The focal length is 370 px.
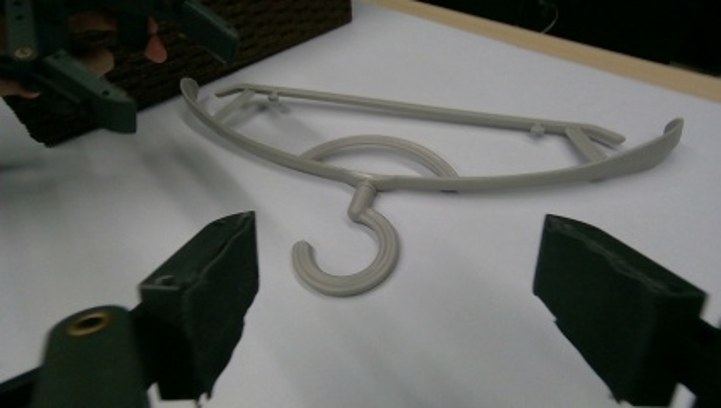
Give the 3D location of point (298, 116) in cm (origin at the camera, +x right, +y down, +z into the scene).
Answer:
(-5.7, -8.1, 34.5)

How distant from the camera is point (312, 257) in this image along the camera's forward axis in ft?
0.759

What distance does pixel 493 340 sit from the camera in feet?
0.611

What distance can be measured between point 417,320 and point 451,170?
0.121m

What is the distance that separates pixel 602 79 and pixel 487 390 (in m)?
0.322

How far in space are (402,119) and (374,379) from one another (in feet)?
0.727

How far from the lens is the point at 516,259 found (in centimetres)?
21.9

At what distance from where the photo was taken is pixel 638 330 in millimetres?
66

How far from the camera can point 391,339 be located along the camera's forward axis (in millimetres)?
191

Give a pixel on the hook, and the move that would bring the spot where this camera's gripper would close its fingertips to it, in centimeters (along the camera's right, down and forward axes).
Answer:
[344, 286], offset (-1.8, 4.1, 10.0)

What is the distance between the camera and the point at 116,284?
0.751 ft

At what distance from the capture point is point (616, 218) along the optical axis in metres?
0.234

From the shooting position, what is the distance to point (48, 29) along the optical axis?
7.38 inches

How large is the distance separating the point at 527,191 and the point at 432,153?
7.4 centimetres

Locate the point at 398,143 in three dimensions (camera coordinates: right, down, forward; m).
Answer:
(0.031, -0.049, 0.300)

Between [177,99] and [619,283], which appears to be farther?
[177,99]

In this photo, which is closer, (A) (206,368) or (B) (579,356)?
(A) (206,368)

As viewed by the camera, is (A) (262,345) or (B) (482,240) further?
(B) (482,240)
